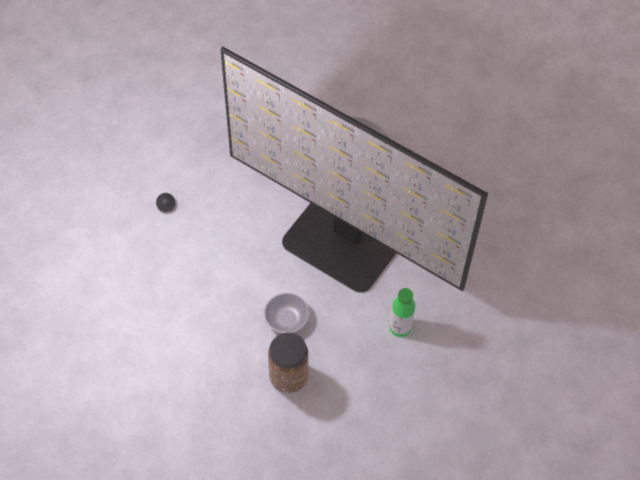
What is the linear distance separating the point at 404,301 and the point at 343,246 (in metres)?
0.264

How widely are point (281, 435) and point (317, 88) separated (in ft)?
2.789

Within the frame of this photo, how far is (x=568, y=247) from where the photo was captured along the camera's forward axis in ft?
8.380

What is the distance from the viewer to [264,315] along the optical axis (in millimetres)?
2431

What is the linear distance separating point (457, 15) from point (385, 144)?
0.839 meters

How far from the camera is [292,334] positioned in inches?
90.66

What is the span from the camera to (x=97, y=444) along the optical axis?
2317 mm

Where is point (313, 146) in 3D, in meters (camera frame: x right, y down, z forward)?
(-0.013, -0.181, 2.312)

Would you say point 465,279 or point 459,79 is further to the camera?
point 459,79

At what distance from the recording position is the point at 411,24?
2.861m

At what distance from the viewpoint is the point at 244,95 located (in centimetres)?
232.2

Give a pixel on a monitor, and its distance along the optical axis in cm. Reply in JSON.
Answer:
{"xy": [349, 183], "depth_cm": 233.7}

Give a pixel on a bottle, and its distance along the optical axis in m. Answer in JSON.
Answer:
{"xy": [402, 313], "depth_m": 2.353}

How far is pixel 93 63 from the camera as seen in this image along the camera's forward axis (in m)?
2.789

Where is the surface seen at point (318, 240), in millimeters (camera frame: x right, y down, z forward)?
(-3, 1, 2543)

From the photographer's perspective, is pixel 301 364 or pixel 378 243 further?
pixel 378 243

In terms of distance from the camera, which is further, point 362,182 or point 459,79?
point 459,79

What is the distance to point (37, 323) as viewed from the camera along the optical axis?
96.33 inches

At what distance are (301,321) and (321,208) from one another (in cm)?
23.9
